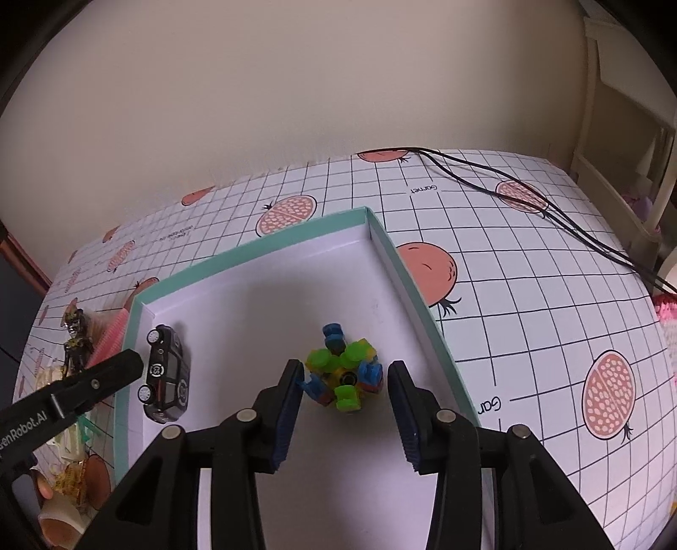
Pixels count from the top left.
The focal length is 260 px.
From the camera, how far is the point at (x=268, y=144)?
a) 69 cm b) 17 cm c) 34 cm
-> c) 34 cm
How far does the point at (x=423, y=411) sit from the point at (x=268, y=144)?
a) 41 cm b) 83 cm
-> a) 41 cm
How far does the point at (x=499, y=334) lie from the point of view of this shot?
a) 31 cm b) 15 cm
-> b) 15 cm
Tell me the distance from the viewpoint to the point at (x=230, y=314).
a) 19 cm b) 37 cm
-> a) 19 cm
